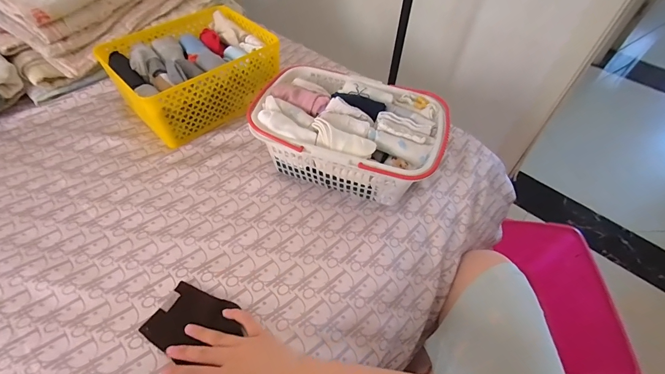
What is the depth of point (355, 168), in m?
0.476
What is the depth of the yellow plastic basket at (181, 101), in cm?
64.8
